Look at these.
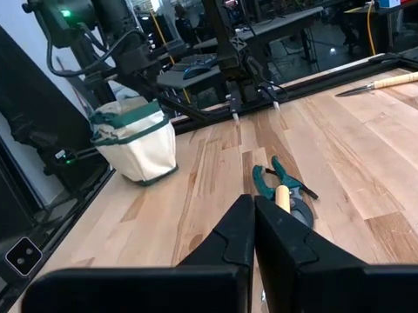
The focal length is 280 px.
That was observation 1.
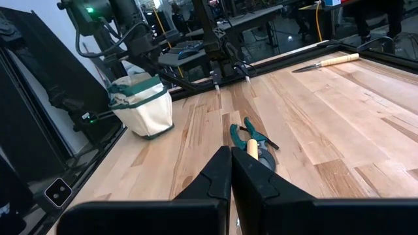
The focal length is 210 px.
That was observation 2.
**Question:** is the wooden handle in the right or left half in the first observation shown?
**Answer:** Right.

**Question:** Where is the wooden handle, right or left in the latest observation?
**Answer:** Right.

